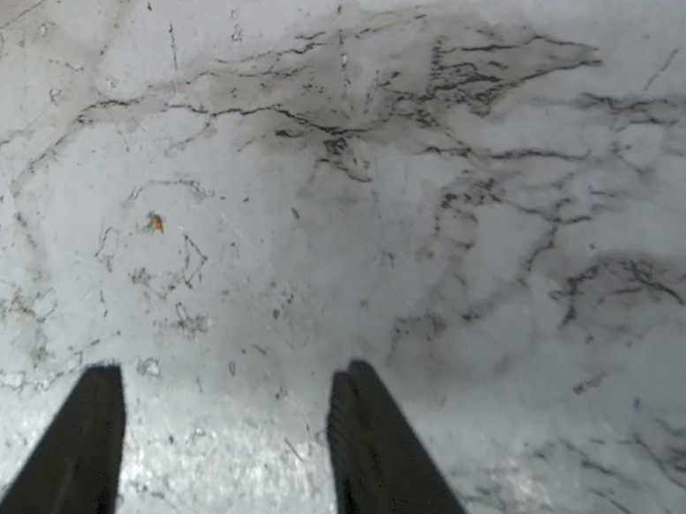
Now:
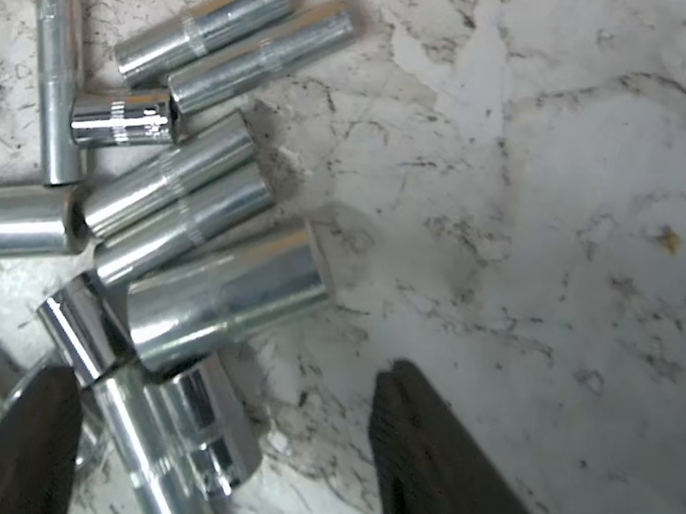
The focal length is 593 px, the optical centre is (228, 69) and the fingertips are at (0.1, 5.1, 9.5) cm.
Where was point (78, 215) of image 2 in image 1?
out of view
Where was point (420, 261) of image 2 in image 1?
[0, 347]
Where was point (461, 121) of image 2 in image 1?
out of view
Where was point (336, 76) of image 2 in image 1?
out of view
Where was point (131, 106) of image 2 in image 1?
out of view
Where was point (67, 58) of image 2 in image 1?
out of view
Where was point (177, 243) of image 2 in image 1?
out of view
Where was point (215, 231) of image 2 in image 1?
out of view
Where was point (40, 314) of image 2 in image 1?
out of view
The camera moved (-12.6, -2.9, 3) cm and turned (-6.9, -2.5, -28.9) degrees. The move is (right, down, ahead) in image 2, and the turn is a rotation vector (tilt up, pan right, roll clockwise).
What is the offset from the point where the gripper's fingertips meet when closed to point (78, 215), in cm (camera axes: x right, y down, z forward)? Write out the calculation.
In image 1: out of view, so can't triangulate
Depth by eye ≈ 15.1 cm
Right of the camera ≈ -3.8 cm
Down from the camera ≈ 3.5 cm
From the fingertips = (right, down, depth) - fingertips = (-3.8, 3.5, 15.1) - (0.1, 5.1, 9.5) = (-3.9, -1.6, 5.6) cm
Is that point where the fingertips would close? no
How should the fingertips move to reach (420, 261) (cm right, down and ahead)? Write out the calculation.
In image 1: (0, 347)
Lens distortion: small
With the camera's turn undone = (0, 347) rotated by (6.9, 2.5, 28.9) degrees = (-47, 134)
Shift in x = -47 - 420 = -467 px
Pixels from centre = -47 - 228 = -275 px
Depth = (focal length × move right - pixels from centre × move ahead) / shift = (593 × (-12.6) - (-275) × 3) / (-467) = (-7471.8 - (-825)) / (-467) = -6646.8 / (-467) = 14.2 cm
Right of the camera ≈ 4.6 cm
Down from the camera ≈ 4.3 cm
From the fingertips = (right, down, depth) - fingertips = (4.6, 4.3, 14.2) - (0.1, 5.1, 9.5) = (4.5, -0.8, 4.7) cm
Is that point where the fingertips would close? no
